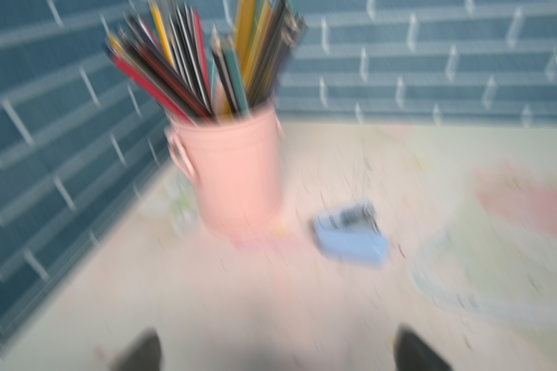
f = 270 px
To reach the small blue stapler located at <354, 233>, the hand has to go right.
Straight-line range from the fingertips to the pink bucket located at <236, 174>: 6 inches.
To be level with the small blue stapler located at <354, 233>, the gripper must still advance 5 inches.
